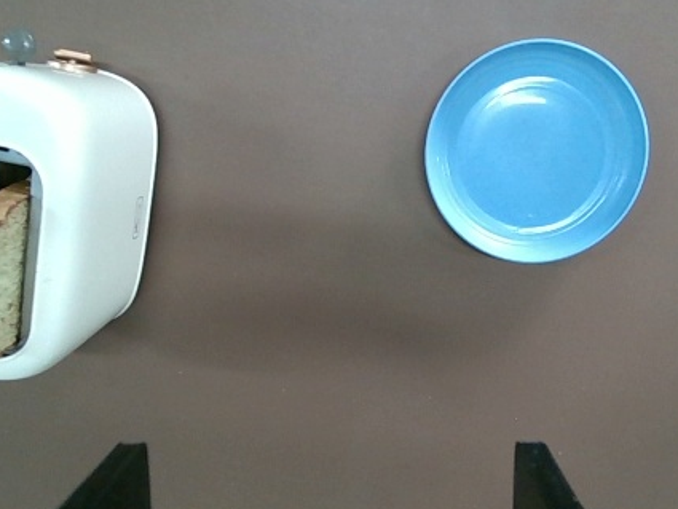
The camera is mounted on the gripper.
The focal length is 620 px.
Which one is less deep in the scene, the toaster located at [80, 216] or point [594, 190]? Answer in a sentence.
The toaster located at [80, 216] is in front.
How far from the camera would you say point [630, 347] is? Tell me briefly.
Estimated at 60.4 centimeters.
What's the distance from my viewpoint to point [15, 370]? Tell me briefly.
Somewhere near 45.9 centimeters.
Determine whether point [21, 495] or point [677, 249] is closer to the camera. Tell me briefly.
Point [677, 249], it seems.
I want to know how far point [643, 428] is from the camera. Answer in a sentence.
I'd say 62.4 centimeters.
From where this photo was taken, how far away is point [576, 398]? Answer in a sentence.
It's about 62.0 centimeters away.
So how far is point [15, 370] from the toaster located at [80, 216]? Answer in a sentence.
The distance is about 12.3 centimeters.
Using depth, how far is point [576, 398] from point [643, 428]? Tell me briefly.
Approximately 7.9 centimeters.
